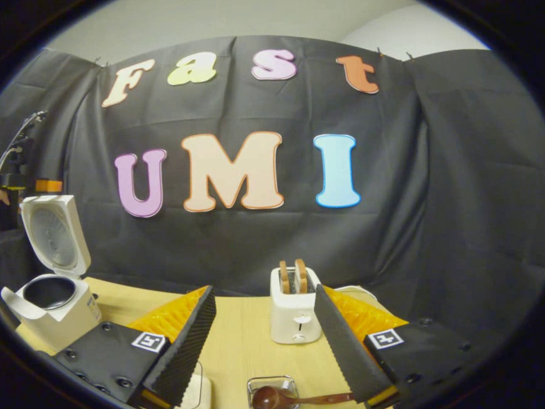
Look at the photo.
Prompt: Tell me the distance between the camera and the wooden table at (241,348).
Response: 14.9 inches

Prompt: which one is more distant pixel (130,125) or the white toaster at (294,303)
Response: Pixel (130,125)

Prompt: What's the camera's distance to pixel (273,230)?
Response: 28.6 inches

